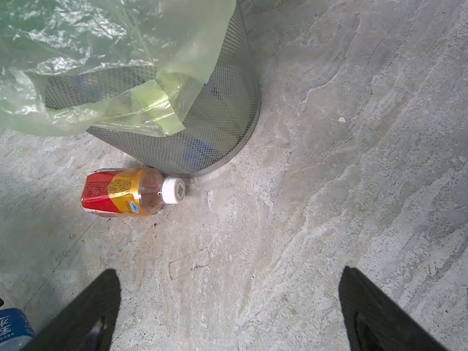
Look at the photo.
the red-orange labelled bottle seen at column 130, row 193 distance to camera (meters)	0.309
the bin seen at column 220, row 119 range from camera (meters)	0.286
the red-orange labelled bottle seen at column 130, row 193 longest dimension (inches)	5.3
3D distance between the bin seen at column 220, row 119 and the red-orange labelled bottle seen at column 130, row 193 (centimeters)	13.9
